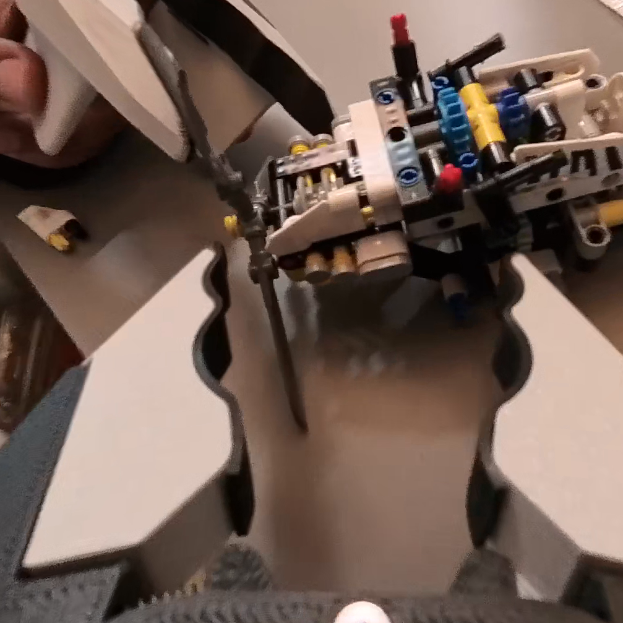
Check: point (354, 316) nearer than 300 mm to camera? yes
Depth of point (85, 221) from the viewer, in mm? Looks like 229 mm.
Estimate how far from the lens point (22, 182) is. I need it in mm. About 246 mm from the camera.
